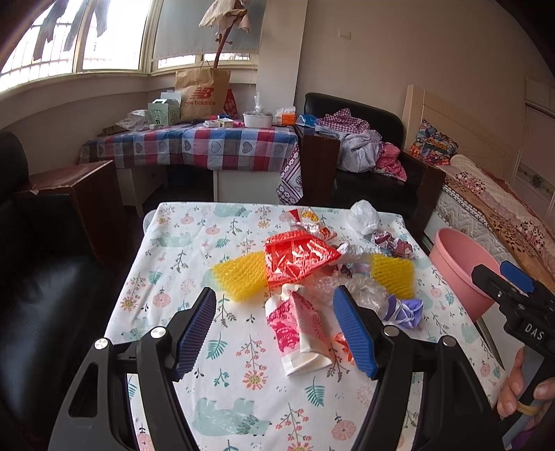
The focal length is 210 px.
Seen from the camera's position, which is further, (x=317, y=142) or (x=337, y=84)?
(x=337, y=84)

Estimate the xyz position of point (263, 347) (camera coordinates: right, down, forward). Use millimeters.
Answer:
(-13, 114, 198)

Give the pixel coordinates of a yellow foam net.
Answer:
(240, 278)

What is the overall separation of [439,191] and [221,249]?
4.355ft

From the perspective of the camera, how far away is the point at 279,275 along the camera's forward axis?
0.803 feet

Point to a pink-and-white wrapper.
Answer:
(298, 329)

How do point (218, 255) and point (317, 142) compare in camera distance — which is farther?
point (317, 142)

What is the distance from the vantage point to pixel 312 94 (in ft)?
4.214

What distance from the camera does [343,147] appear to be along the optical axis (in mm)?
1128

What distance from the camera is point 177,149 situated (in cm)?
92.9

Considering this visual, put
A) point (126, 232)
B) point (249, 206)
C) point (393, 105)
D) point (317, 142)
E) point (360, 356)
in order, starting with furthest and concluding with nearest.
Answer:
point (393, 105), point (317, 142), point (126, 232), point (249, 206), point (360, 356)

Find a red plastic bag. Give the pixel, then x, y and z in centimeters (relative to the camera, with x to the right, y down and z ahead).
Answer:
(295, 256), at (2.2, 2.5, 25.0)

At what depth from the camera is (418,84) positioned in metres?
1.173

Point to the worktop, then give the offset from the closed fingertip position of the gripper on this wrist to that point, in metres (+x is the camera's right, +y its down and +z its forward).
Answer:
(180, 243), offset (-0.149, -0.023, 0.180)

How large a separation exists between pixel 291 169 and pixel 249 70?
3.324 ft

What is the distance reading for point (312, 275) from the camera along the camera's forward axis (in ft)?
0.811

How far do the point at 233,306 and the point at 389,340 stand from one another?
0.644ft

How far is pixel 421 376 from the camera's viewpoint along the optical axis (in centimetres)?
16.3

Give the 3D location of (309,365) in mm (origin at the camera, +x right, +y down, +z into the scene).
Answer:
(33, 125, 178)

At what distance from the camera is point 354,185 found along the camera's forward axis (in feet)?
3.300

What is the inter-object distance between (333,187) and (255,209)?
72.5cm
